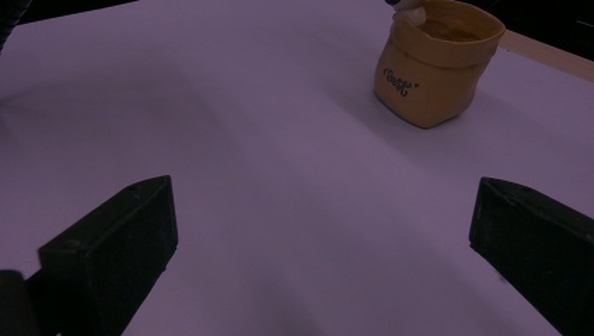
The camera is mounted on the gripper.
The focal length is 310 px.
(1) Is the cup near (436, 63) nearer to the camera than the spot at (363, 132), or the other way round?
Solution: The cup near (436, 63).
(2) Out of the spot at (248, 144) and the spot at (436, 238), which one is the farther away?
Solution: The spot at (248, 144).
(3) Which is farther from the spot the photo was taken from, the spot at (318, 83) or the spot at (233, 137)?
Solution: The spot at (318, 83).
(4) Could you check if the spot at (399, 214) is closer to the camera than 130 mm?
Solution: No.
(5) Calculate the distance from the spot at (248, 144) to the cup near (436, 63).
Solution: 153 mm.
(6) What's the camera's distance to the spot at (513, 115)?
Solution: 267 mm.
